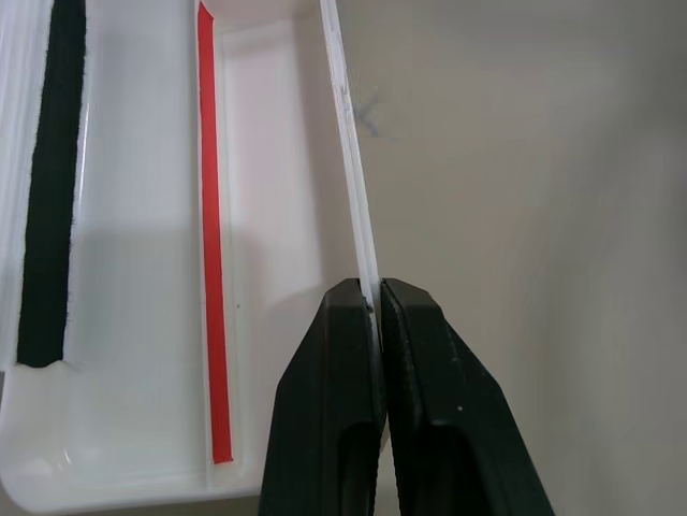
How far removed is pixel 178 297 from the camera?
12.1 centimetres

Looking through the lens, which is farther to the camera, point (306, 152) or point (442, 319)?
point (306, 152)

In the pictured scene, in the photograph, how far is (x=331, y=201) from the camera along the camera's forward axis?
0.433ft

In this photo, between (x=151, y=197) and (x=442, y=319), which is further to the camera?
(x=151, y=197)

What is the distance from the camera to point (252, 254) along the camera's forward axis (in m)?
0.126

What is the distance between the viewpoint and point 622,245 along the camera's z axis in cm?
12.1

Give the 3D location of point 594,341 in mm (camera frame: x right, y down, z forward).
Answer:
(69, 22, 112)

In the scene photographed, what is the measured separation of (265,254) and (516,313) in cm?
7.4

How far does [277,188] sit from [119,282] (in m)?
0.054

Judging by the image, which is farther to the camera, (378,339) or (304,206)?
(304,206)

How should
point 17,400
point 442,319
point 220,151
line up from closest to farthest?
point 442,319
point 17,400
point 220,151

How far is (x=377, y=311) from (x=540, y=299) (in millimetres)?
56

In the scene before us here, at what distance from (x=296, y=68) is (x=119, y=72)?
0.199ft

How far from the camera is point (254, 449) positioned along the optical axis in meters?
0.106

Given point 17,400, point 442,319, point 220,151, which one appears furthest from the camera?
point 220,151

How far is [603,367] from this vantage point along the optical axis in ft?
0.360

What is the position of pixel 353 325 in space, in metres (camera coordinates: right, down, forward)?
(0.002, 0.011, 0.074)

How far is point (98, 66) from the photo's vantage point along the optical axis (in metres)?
0.142

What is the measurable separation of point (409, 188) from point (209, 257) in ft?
0.208

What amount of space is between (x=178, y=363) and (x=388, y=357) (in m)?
0.065

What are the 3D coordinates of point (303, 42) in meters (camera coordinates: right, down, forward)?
(-0.014, -0.079, 0.153)

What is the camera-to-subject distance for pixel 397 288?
8.9 centimetres

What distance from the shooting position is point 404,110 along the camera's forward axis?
0.457 feet
